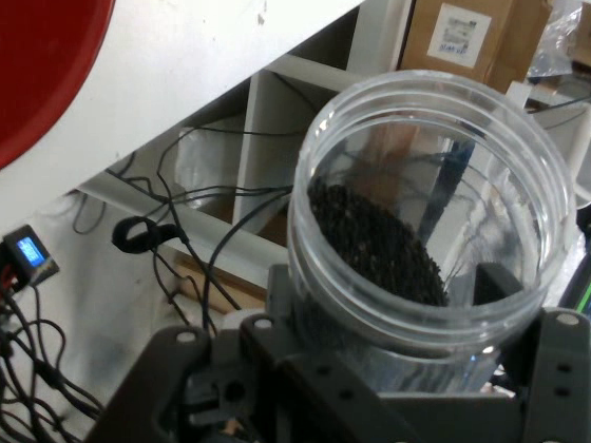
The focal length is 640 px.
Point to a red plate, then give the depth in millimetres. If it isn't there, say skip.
[12, 59], 236 millimeters
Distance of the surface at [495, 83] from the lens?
approx. 1243 millimeters
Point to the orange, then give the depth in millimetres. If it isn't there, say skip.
skip
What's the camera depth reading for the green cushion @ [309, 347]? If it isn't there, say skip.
skip
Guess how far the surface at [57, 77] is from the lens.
approx. 239 millimeters
